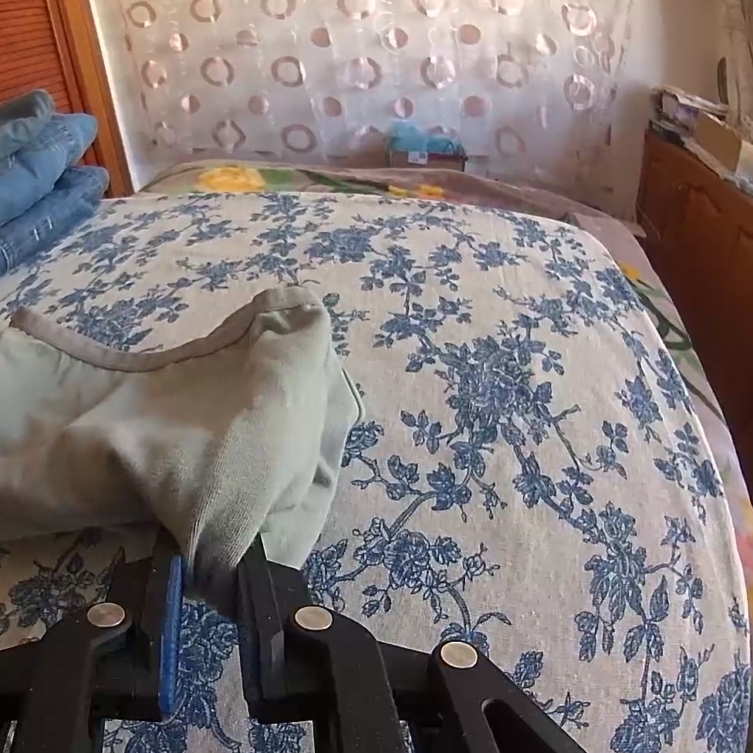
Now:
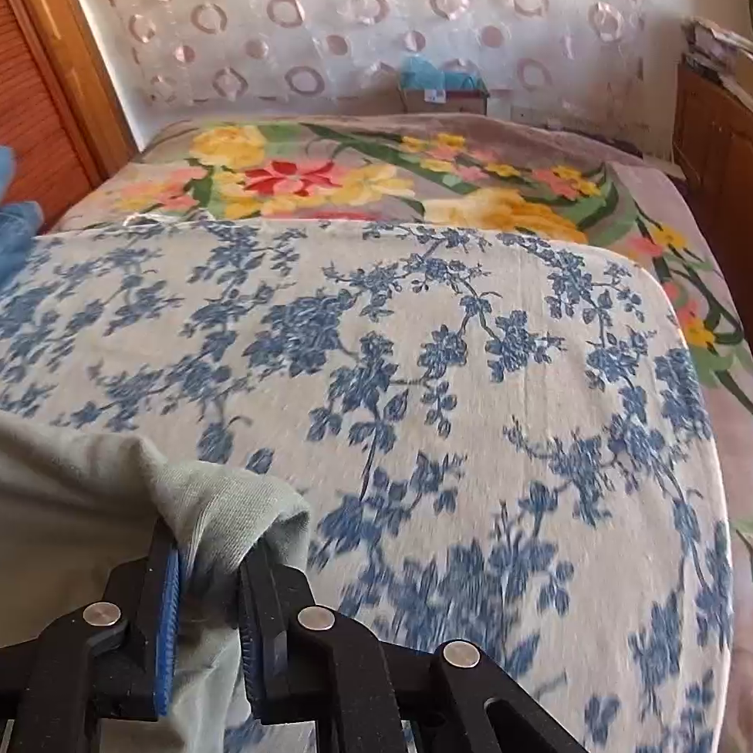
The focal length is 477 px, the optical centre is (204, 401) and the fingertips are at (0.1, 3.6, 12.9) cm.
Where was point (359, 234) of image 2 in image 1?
[377, 202]
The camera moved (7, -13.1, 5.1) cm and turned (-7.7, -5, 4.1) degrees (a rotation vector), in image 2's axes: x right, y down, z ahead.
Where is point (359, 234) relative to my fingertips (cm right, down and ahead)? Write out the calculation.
In image 1: (377, 202)
Lens distortion: too large to triangulate
Depth by eye ≈ 29.2 cm
Right of the camera ≈ 10.4 cm
Down from the camera ≈ -11.2 cm
From the fingertips = (right, down, depth) − fingertips = (10.4, -11.2, 29.2) − (0.1, 3.6, 12.9) = (10.3, -14.8, 16.3) cm
Between the fingers? no
